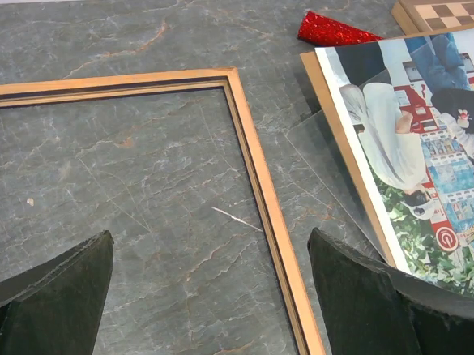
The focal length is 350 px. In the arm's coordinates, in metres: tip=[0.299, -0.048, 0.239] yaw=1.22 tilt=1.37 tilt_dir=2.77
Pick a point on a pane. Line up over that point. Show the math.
Pane: at (125, 165)
Going straight down, the gripper lands at: (193, 320)
Gap right in the picture ~ -0.084 m
Gap up in the picture ~ 0.172 m
Picture right, in the arm's axes = (cos(yaw), sin(yaw)) = (cos(1.22), sin(1.22)) = (0.344, 0.939)
Picture up, in the arm's axes = (-sin(yaw), cos(yaw)) = (-0.939, 0.344)
Move = gap right * picture right + gap up * picture up = -0.084 * (0.344, 0.939) + 0.172 * (-0.939, 0.344) = (-0.190, -0.020) m
Goal = tip + move = (0.299, -0.048) + (-0.190, -0.020) = (0.109, -0.068) m
Distance to move = sqrt((-0.190)**2 + (-0.020)**2) = 0.191 m
Lined up before the move (within 0.02 m)? 0.191 >= 0.02, so no
